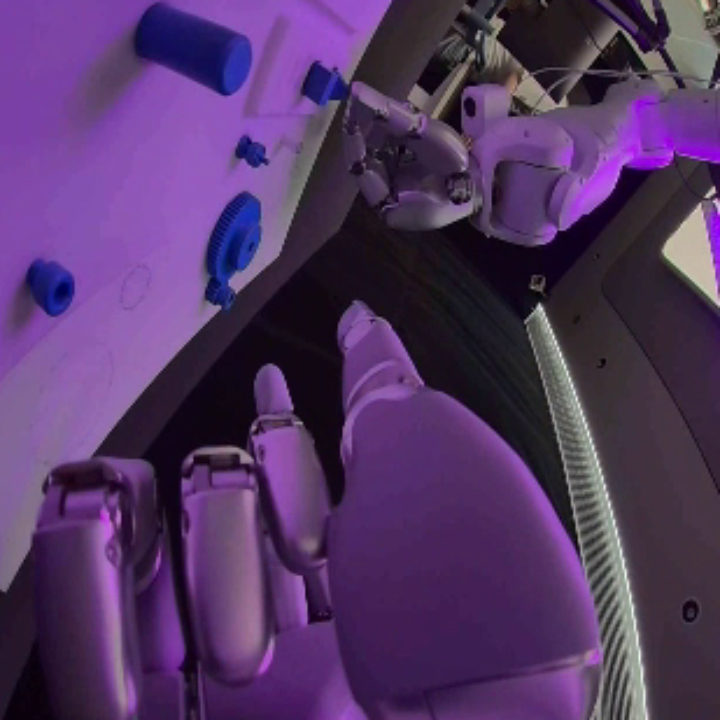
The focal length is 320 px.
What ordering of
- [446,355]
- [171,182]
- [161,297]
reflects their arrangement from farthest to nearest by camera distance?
[446,355]
[161,297]
[171,182]

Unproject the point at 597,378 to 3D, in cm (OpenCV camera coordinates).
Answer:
(157.1, 3.3, 174.9)

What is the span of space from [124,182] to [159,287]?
7.5 centimetres

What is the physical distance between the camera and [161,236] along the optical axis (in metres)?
0.154

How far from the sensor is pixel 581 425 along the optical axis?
1.713m

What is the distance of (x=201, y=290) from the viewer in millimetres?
234

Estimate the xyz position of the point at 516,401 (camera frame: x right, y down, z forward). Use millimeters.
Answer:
(874, 164, 1635)

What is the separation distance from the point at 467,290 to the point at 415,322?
2.738 ft

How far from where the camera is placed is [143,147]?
0.109 metres

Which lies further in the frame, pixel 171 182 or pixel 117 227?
pixel 171 182

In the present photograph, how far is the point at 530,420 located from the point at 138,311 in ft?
6.148

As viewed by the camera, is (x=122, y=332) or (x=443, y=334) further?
(x=443, y=334)

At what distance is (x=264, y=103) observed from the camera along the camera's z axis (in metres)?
0.170

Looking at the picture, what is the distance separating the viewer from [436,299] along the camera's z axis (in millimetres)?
1600

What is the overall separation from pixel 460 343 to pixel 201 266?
1.436 m

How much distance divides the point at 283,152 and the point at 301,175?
7.6cm

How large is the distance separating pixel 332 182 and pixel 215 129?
0.327m

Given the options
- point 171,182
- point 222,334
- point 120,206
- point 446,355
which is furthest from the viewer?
point 446,355

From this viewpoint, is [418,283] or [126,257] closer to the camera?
[126,257]

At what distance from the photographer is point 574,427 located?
5.756 feet

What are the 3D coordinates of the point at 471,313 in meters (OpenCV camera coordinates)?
(0.665, -0.237, 1.830)

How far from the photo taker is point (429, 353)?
1281 millimetres

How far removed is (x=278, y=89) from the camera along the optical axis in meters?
0.174
